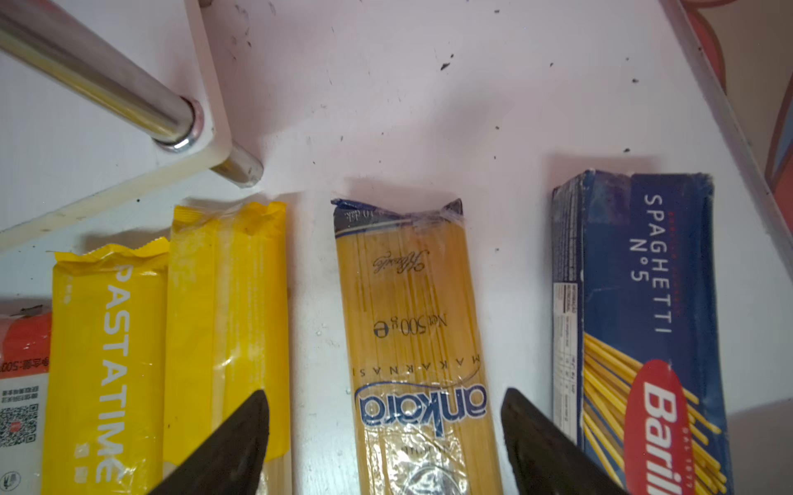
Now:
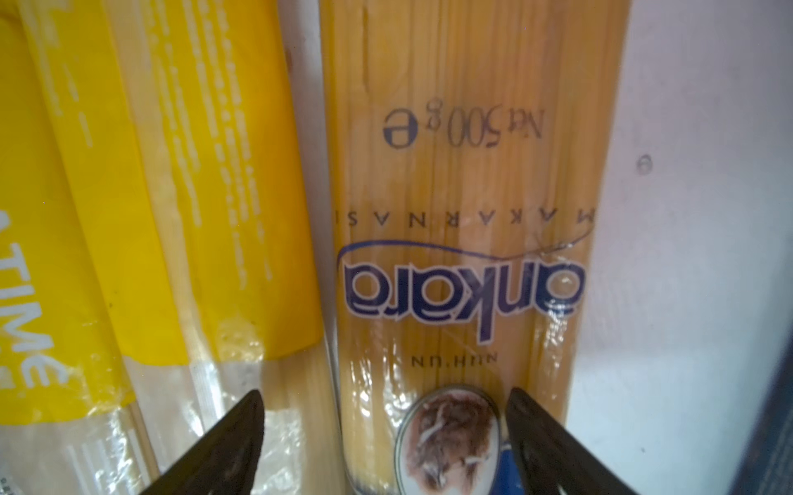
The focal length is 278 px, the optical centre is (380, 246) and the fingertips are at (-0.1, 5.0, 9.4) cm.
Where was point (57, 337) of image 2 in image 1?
[126, 445]
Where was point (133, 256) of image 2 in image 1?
[193, 397]
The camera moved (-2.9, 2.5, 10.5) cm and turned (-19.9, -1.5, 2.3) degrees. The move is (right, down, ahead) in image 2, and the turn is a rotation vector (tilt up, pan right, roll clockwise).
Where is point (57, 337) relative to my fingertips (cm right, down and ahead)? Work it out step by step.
Match in image 1: (126, 445)
Lens distortion: small
With the camera's turn undone = (126, 445) rotated by (19.9, 1.5, -2.3) degrees = (182, 329)
Parallax in x = 182 - 57 = 125 px
Pixels from centre = 182 - 380 = -198 px
Depth = (focal length · move right - pixels from centre · move ahead) / parallax = (278 · (-2.9) - (-198) · 10.5) / 125 = (-806.2 - (-2079)) / 125 = 1272.8 / 125 = 10.2 cm
Right of the camera ≈ -11.9 cm
Down from the camera ≈ 3.1 cm
From the fingertips = (right, down, depth) - fingertips = (-11.9, 3.1, 10.2) - (-0.1, 5.0, 9.4) = (-11.8, -1.9, 0.8) cm
Between the fingers? no
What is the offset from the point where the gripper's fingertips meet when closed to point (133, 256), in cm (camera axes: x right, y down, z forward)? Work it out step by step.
Match in image 1: (193, 397)
Lens distortion: small
With the camera's turn undone = (193, 397) rotated by (19.9, 1.5, -2.3) degrees = (227, 293)
Parallax in x = 227 - 133 = 94 px
Pixels from centre = 227 - 380 = -153 px
Depth = (focal length · move right - pixels from centre · move ahead) / parallax = (278 · (-2.9) - (-153) · 10.5) / 94 = (-806.2 - (-1606.5)) / 94 = 800.3 / 94 = 8.5 cm
Right of the camera = (x - centre x) · depth / focal length = (133 - 380) · 8.5 / 278 = -7.6 cm
Down from the camera = (y - centre y) · depth / focal length = (256 - 246) · 8.5 / 278 = 0.3 cm
From the fingertips = (right, down, depth) - fingertips = (-7.6, 0.3, 8.5) - (-0.1, 5.0, 9.4) = (-7.5, -4.7, -0.9) cm
Between the fingers? no
